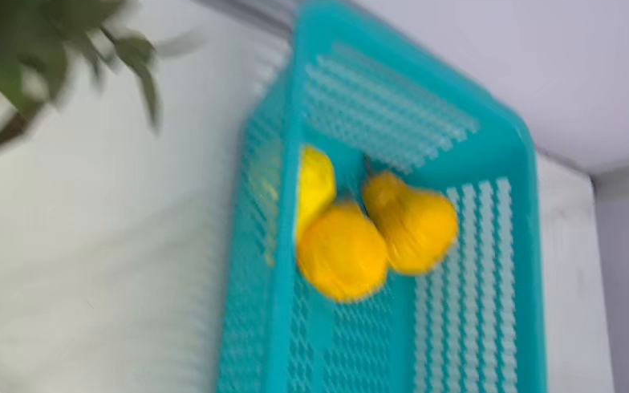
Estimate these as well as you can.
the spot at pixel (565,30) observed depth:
59.6 cm
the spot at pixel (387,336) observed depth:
51.1 cm
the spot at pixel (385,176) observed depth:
51.7 cm
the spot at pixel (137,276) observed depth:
35.4 cm
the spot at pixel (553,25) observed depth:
58.7 cm
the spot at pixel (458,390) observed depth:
48.4 cm
